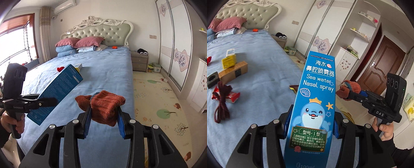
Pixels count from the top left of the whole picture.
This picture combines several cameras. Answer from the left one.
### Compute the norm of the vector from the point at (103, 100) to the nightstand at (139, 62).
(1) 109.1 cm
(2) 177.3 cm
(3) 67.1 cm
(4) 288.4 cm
(2)

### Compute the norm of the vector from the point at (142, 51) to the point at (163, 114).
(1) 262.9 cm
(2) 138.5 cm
(2)

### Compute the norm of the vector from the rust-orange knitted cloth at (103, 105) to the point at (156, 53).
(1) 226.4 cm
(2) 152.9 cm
(1)

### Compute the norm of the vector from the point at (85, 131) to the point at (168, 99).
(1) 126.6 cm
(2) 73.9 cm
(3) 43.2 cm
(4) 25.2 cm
(1)

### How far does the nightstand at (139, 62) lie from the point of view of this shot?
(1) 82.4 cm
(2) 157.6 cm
(2)

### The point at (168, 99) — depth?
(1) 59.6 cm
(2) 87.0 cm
(2)

